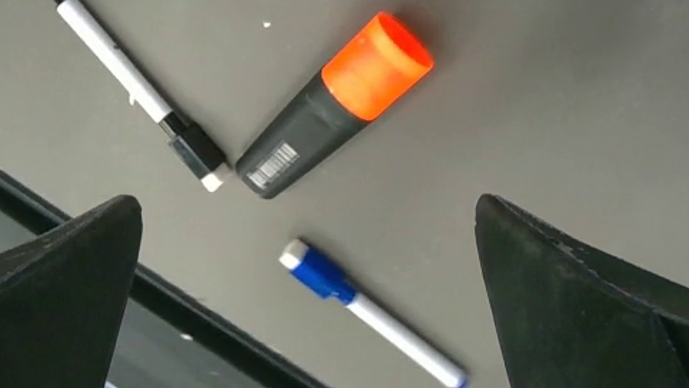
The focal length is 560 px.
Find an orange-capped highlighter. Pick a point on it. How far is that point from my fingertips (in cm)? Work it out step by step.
Where the fingertips would meet: pixel (307, 205), depth ≈ 14.9 cm
Orange-capped highlighter: pixel (383, 60), depth ≈ 18.8 cm
Forward = object depth - fingertip depth = 18.8 - 14.9 = 3.9 cm
Right of the fingertips ≈ 2.5 cm
Down from the fingertips ≈ -4.3 cm
Straight-line distance = √(forward² + right² + down²) = √(3.9² + 2.5² + (-4.3)²) = 6.3 cm
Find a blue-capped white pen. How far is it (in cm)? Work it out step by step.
Position in the image: (308, 264)
Opposite edges: (286, 247), (465, 387)
Size in the image = √((465 - 286)² + (387 - 247)²) = 227 px
Real size ≈ 11.3 cm
Distance from the camera = focal length × real size / size in the image = 560 × 11.3 / 227 = 27.9 cm
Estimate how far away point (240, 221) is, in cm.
28.5
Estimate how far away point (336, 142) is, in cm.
21.8
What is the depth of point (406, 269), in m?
0.258
